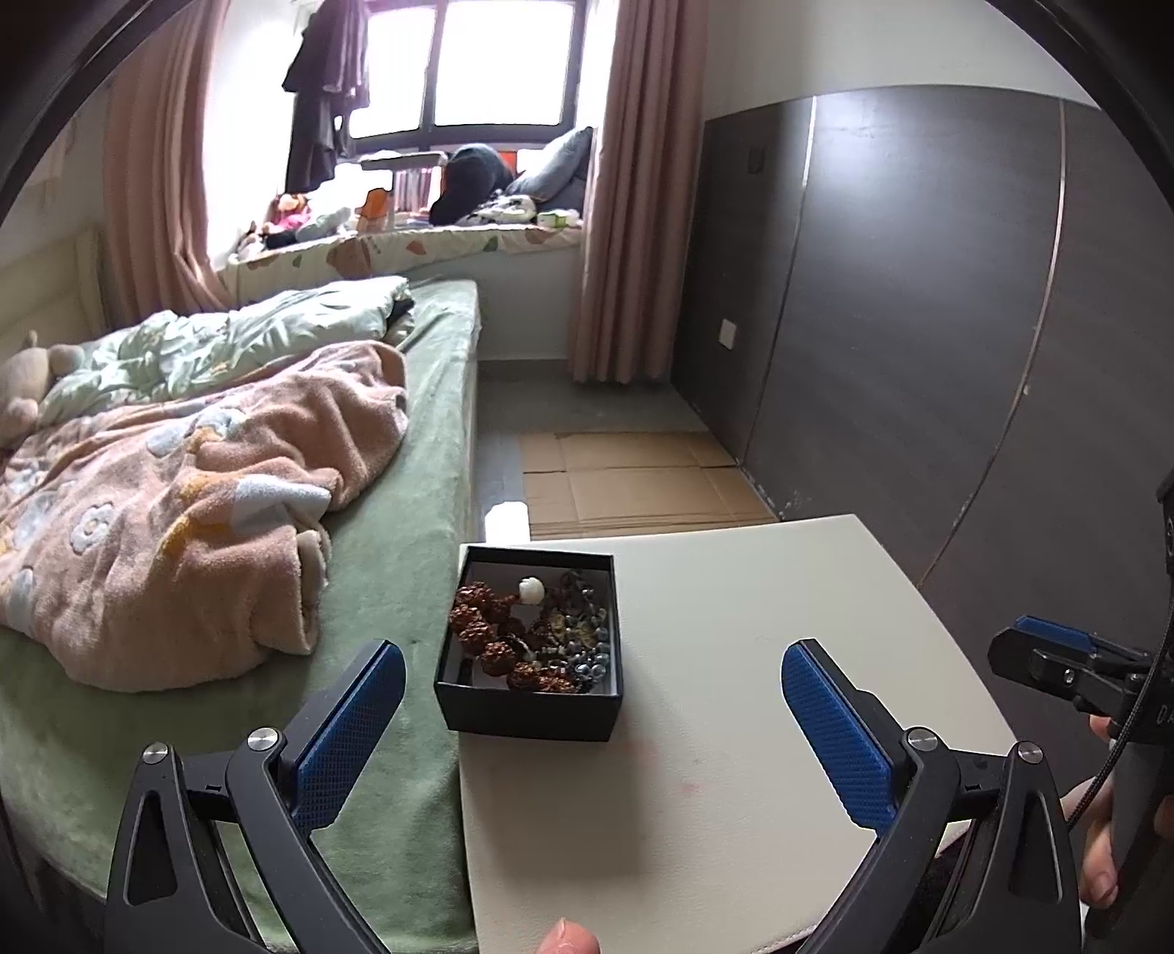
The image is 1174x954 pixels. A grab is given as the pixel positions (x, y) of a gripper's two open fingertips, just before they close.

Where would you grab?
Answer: [[523, 642], [561, 751]]

